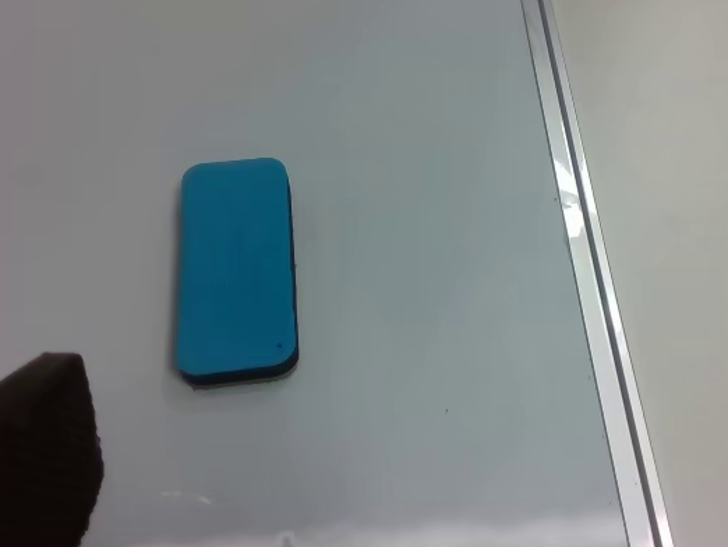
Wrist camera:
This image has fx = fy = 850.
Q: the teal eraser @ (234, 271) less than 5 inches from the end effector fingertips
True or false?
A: false
